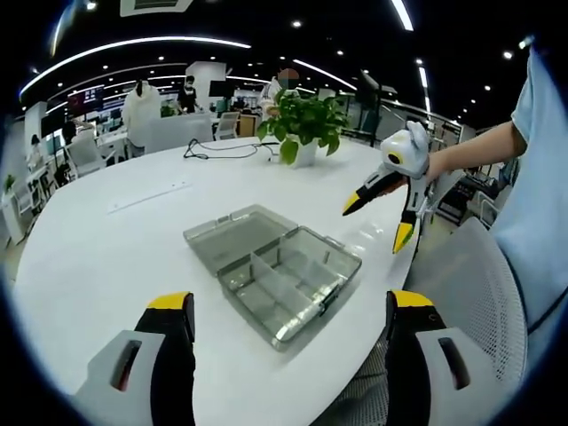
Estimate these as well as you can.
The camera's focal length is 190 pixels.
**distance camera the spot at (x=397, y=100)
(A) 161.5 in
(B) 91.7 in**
A

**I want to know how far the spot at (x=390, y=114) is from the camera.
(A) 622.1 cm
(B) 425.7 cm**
B

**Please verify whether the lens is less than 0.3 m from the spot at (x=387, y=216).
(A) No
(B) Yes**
A

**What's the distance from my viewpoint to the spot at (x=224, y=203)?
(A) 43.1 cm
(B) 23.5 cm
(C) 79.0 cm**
A

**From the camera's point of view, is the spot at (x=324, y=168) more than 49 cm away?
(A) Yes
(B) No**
A

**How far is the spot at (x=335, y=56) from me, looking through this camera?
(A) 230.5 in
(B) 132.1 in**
B

